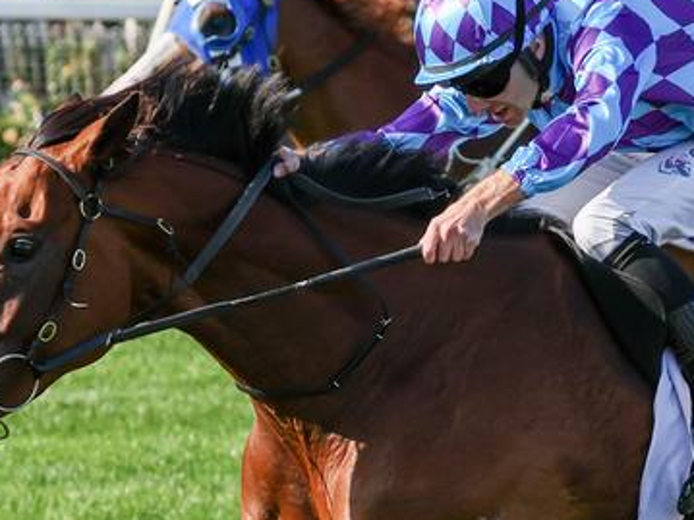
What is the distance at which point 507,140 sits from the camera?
16.2 meters

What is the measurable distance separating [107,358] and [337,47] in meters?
3.14

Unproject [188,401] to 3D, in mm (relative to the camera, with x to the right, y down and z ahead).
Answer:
(-598, 533, 17813)

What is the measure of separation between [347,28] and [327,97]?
282mm

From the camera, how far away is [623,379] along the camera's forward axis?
891 centimetres

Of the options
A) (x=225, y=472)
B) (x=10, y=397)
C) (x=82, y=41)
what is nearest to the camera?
(x=10, y=397)

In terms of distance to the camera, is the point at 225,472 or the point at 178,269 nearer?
the point at 178,269

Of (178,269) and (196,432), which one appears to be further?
(196,432)

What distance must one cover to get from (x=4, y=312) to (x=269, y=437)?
91cm

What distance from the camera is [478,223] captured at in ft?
28.1

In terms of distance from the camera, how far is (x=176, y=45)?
55.5 ft

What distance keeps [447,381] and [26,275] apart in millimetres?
908

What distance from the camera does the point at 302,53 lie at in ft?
55.0

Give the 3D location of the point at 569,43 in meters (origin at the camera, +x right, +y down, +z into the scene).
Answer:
(0.44, -0.42, 9.24)

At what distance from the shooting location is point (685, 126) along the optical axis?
9.75 metres

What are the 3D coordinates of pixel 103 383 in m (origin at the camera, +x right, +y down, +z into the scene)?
(-0.96, 0.49, 18.55)

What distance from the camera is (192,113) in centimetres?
877

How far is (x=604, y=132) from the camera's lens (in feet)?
28.3

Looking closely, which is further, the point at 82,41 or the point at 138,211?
the point at 82,41

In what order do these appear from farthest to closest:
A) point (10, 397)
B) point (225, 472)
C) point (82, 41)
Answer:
1. point (82, 41)
2. point (225, 472)
3. point (10, 397)

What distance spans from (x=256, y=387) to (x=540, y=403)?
527mm

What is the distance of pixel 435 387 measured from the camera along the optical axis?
28.4 feet

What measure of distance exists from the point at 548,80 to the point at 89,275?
1.35m
